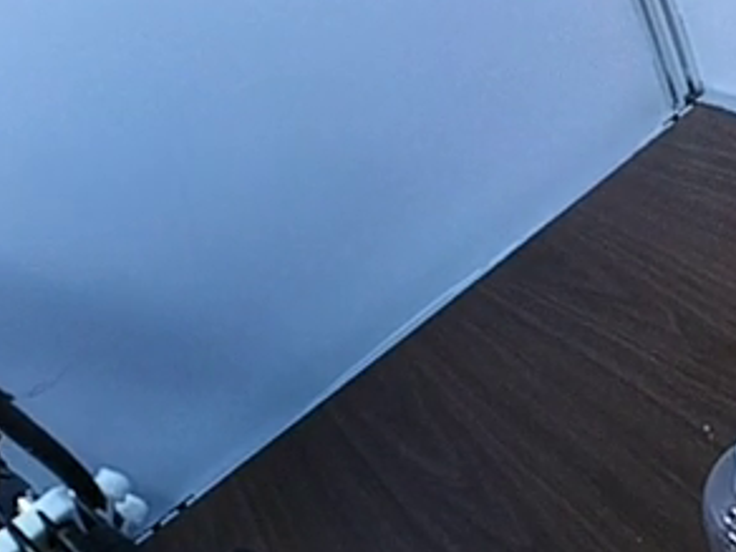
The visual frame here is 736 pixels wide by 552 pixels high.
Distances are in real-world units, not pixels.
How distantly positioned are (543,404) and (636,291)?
4.85 inches

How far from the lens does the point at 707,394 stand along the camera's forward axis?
54.0cm

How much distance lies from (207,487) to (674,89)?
611 millimetres

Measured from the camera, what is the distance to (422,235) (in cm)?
77.4

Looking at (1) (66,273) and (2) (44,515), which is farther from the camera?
(1) (66,273)

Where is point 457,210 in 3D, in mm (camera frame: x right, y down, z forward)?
(82, -60, 783)

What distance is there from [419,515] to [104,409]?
0.283m

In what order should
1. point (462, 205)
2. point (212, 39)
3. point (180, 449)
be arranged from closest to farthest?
point (212, 39) → point (180, 449) → point (462, 205)

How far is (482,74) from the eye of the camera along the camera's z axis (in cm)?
75.0

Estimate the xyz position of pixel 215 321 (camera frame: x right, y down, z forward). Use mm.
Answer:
(-127, 37, 706)

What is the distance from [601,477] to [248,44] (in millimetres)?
409

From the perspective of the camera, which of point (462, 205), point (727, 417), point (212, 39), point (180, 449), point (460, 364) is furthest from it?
point (462, 205)

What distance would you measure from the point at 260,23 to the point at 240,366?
29.0 cm

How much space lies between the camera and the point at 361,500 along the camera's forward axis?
2.011 feet

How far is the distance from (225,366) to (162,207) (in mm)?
153

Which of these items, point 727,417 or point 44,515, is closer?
point 44,515

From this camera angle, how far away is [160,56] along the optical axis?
2.018ft

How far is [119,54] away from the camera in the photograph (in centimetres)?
60.0

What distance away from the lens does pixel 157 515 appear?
2.415ft

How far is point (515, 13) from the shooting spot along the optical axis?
2.442 ft

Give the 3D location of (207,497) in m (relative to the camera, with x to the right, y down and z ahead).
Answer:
(-0.135, 0.186, 0.694)

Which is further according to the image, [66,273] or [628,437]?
[66,273]

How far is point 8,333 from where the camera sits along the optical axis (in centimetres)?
62.6
